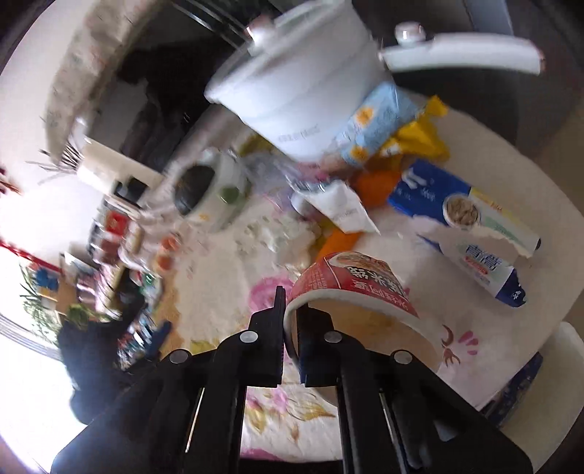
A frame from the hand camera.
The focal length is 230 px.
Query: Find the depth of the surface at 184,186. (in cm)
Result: 37.4
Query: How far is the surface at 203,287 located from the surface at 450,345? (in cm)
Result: 40.9
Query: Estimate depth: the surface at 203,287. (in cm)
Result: 40.9
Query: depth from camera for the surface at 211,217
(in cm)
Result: 38.5
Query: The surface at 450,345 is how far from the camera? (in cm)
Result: 14.0
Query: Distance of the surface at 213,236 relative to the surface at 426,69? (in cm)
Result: 46.7
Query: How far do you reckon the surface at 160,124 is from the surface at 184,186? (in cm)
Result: 16.8
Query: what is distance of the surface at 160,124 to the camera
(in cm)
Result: 37.4
